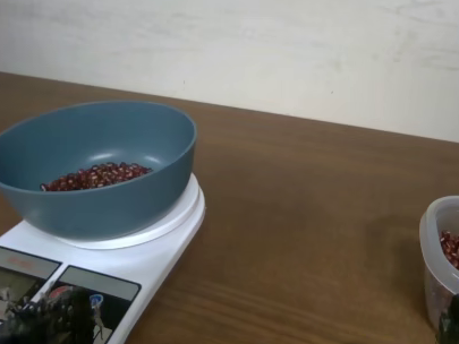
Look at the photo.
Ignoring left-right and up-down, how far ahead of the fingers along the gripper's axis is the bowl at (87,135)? Estimated 28.9 centimeters.
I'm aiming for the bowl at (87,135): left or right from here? It's left for the bowl at (87,135).
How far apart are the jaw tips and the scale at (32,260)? The scale at (32,260) is 28.7 centimeters away.
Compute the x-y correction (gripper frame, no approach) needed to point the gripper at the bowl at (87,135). Move 19.3 centimeters left and 4.9 centimeters down.
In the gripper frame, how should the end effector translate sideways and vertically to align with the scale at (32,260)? Move 19.8 centimeters left and 11.8 centimeters down.
